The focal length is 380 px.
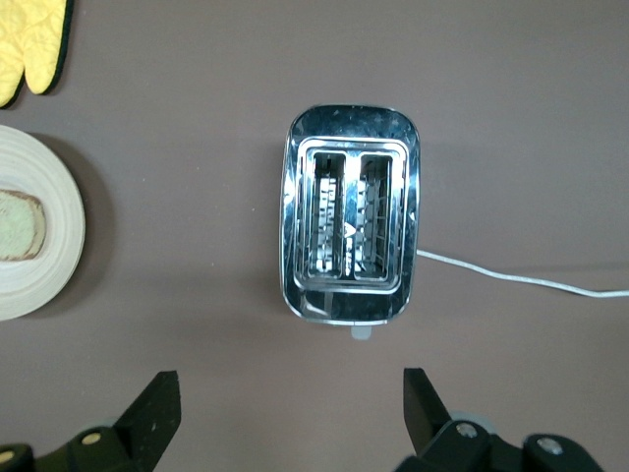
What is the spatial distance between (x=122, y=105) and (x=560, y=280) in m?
0.75

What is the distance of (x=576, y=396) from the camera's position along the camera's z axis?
61.4 centimetres

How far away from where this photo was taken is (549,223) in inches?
23.45

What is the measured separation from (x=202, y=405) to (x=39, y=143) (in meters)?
0.48

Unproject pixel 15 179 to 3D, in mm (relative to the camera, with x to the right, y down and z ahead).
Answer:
(-469, -90, 585)

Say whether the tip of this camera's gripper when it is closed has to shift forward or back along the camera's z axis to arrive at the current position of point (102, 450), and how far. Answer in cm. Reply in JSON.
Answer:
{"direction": "back", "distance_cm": 6.5}

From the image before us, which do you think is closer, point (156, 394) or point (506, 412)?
point (156, 394)

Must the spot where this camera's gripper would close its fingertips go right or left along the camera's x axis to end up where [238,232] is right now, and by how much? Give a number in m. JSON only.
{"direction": "left", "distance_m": 0.114}

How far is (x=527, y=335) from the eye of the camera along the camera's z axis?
0.61 meters

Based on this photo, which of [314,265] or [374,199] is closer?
[314,265]

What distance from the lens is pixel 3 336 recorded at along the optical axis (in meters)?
0.62

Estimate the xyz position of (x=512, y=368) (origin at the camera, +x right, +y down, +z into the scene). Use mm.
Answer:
(318, 212, 612)

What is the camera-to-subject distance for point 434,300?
23.91 inches

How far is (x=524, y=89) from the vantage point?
583 millimetres

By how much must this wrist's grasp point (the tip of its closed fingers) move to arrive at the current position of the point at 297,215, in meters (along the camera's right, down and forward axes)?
(-0.011, -0.084, 0.261)

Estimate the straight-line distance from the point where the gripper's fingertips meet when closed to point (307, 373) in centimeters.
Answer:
48.3

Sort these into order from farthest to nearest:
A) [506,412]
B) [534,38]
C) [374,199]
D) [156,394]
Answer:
[506,412], [534,38], [374,199], [156,394]

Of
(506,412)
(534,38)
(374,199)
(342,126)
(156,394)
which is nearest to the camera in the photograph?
(156,394)

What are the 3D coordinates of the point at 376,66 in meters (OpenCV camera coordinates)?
(0.093, -0.264, 0.585)

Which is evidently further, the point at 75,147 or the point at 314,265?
the point at 75,147

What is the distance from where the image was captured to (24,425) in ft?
2.07

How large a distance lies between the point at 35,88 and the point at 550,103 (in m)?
0.80

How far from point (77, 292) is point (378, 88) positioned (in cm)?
58.5

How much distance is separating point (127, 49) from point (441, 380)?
0.73 meters

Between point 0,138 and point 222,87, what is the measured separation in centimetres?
34.0

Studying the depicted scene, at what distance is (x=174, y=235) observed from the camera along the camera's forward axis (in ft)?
1.99

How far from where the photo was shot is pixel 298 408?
0.62 metres
